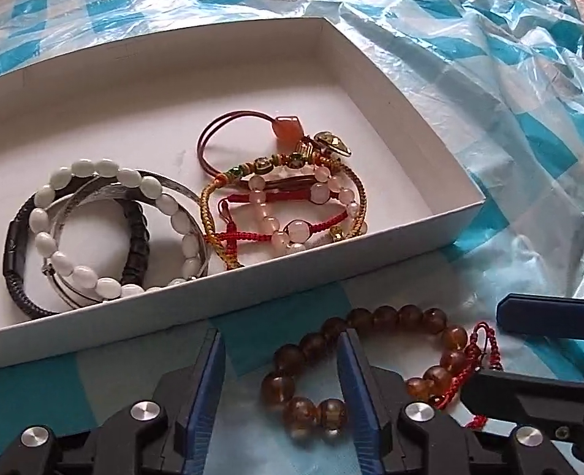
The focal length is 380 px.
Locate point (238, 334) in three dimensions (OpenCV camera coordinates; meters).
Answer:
(-0.021, 0.038, 0.142)

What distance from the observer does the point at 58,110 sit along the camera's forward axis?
206 millimetres

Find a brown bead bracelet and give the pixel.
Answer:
(377, 324)

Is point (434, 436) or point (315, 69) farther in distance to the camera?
point (315, 69)

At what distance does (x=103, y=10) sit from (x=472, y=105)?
1.345ft

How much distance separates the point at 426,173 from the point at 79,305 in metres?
0.18

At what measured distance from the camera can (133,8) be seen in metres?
0.34

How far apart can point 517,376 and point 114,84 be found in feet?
0.88

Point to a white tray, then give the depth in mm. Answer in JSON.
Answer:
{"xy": [95, 329], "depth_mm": 119}

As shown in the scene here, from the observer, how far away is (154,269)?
15.4 centimetres

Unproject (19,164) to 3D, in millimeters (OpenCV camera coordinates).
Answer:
(-161, -45, 179)

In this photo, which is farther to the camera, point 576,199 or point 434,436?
point 576,199

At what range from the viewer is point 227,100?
224 mm

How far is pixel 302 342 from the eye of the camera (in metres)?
0.14

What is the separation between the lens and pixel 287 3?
1.062ft

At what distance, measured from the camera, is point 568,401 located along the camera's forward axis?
0.09 m

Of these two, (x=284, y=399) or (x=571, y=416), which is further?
(x=284, y=399)

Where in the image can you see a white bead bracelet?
[109,226]

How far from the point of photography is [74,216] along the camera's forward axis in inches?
6.44

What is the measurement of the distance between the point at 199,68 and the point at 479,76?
0.644ft
